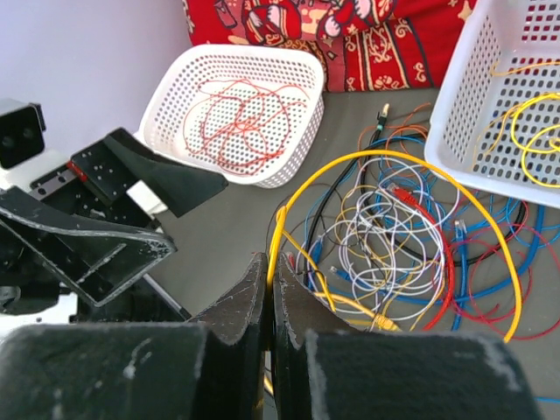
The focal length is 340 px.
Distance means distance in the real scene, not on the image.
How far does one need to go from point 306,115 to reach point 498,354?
49.8 cm

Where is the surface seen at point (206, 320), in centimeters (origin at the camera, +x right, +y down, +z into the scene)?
(-1.6, 2.4, 7.5)

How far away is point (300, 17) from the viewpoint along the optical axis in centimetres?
51.8

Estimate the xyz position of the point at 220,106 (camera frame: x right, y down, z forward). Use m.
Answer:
(-0.122, -0.220, 0.708)

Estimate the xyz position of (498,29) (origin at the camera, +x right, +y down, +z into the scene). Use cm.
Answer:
(27.8, -23.4, 43.2)

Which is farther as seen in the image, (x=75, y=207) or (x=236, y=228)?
(x=236, y=228)

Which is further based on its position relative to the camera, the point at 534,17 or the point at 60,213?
the point at 534,17

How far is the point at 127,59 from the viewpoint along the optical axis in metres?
0.694

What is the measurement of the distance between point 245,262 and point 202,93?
393 millimetres

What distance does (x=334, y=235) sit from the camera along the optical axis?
1.706ft

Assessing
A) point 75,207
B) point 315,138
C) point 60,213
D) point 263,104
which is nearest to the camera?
point 60,213

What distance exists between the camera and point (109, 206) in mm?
301

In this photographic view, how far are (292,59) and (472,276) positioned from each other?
42.7 centimetres

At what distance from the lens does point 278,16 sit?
53.7cm

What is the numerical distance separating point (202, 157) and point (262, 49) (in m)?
0.233

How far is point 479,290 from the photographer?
1.370 feet

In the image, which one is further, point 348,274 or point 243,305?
point 348,274

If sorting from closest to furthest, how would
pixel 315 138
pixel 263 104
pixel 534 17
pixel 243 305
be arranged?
pixel 243 305 → pixel 534 17 → pixel 315 138 → pixel 263 104

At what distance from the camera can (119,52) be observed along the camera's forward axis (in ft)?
2.221

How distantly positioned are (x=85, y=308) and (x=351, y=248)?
0.391m

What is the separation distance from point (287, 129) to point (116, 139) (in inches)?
14.20

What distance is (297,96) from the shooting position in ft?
2.067

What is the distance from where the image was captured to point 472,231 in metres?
0.441
